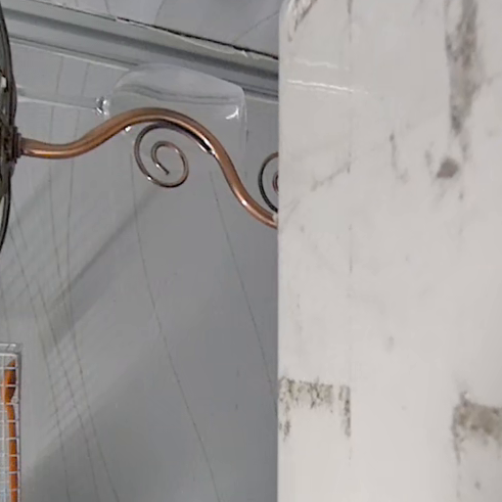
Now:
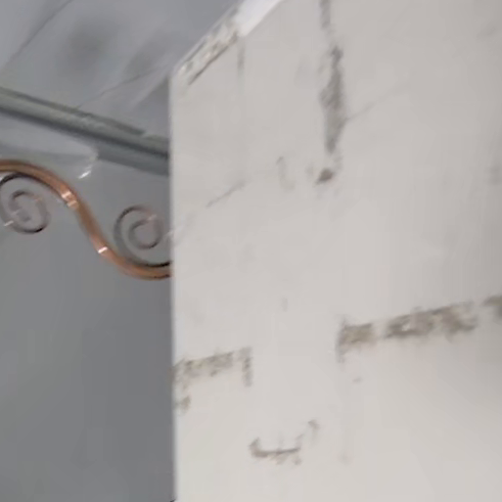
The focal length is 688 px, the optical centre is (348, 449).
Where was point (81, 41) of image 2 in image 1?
out of view
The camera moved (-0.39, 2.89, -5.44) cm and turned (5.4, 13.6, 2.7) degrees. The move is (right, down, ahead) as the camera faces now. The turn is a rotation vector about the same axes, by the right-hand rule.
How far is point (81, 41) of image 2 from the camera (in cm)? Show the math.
Same point in image 1: out of view, so can't triangulate
Depth by eye ≈ 58.5 cm
